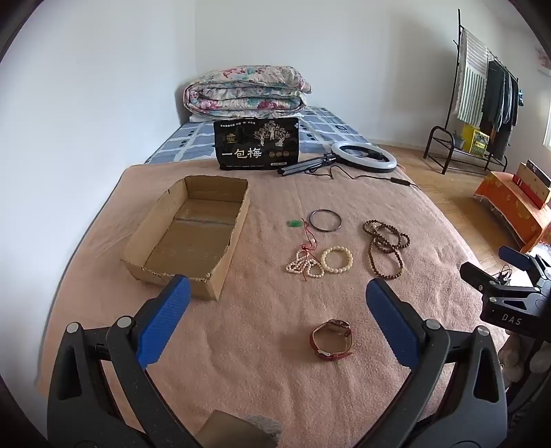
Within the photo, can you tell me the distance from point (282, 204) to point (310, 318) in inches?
10.64

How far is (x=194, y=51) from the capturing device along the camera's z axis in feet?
3.760

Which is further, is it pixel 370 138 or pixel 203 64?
pixel 370 138

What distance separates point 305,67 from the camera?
136.6 cm

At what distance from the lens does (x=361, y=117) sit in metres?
1.664

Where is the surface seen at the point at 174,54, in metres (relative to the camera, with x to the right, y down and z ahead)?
(-0.573, -0.912, 0.826)

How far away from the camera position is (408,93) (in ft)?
4.854

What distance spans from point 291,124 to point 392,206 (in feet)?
1.135

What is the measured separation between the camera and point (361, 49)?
49.37 inches

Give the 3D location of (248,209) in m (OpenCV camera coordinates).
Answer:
(-0.060, -0.018, 0.455)

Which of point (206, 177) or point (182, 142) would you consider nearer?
point (206, 177)

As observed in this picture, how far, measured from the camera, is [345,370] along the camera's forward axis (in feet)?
0.705

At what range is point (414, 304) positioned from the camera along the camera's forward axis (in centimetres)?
28.3

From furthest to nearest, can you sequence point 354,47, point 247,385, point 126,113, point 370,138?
1. point 370,138
2. point 354,47
3. point 126,113
4. point 247,385

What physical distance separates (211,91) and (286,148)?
2.546 ft

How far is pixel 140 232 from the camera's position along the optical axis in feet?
1.061

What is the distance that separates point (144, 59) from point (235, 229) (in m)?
0.859

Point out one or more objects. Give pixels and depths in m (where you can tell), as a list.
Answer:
- green pendant (295, 224): 0.432 m
- empty cardboard box (188, 234): 0.394 m
- long brown bead strand (384, 246)
- dark bangle (325, 221)
- red-strapped watch (332, 339): 0.251 m
- ring light (363, 157)
